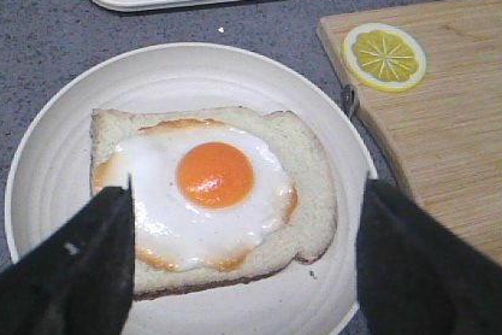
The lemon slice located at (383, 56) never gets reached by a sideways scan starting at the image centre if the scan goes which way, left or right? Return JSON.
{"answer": "left"}
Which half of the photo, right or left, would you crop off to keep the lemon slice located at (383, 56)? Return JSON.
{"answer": "left"}
